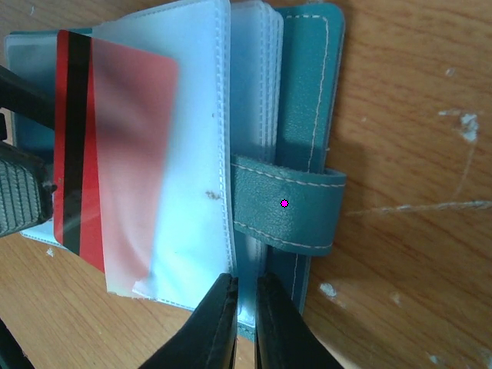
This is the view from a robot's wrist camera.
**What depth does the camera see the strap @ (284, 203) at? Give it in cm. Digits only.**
7.8

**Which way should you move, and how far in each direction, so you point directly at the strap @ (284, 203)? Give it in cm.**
0.9 to the right; 3.2 up

